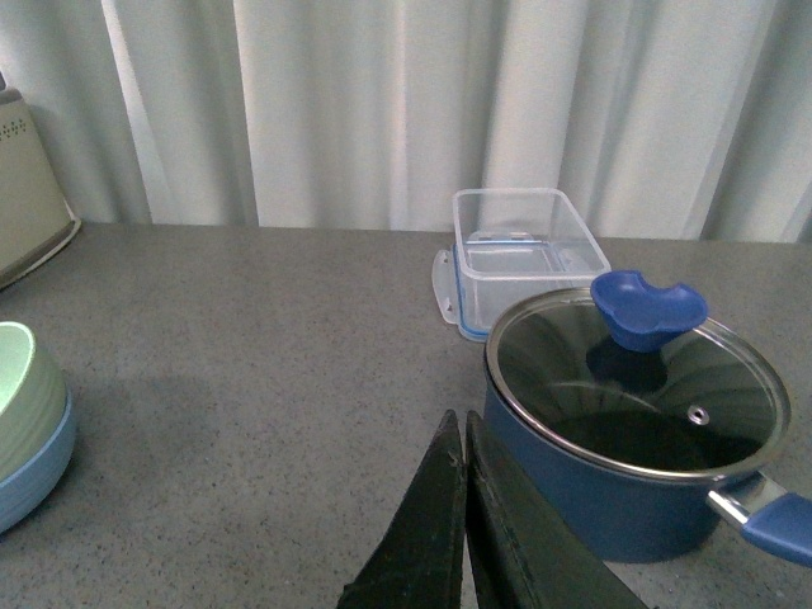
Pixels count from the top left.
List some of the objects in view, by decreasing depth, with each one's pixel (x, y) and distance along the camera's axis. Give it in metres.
- clear plastic container: [511, 246], 0.623 m
- white curtain: [674, 118], 0.579 m
- blue bowl: [22, 491], 0.283 m
- green bowl: [32, 385], 0.275 m

